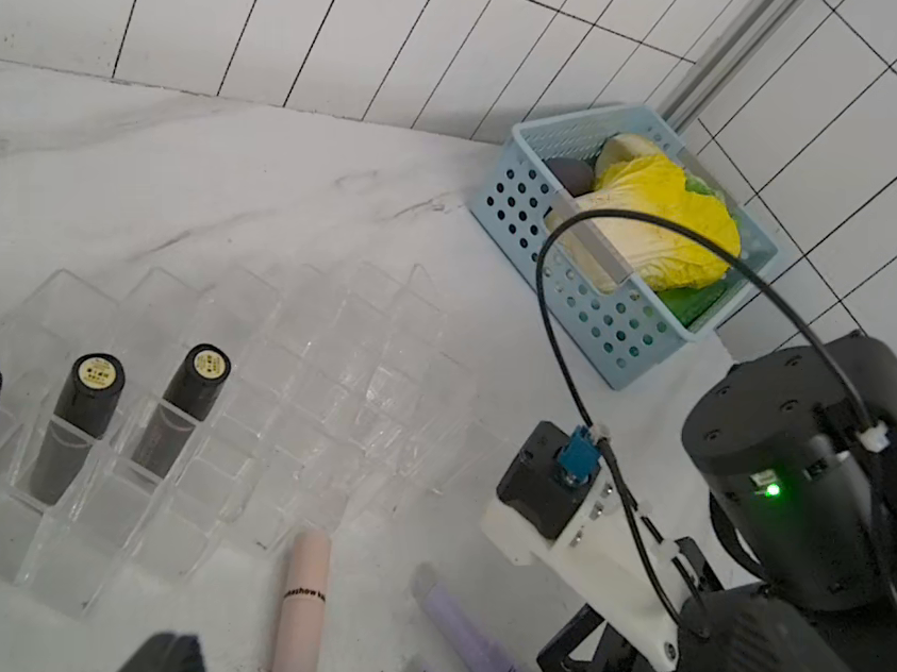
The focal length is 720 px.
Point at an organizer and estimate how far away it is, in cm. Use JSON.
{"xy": [339, 429], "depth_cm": 39.9}
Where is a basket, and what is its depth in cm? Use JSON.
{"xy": [623, 328], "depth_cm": 53.2}
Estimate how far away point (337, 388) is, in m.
0.416
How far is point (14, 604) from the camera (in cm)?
27.0
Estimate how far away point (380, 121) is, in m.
0.653
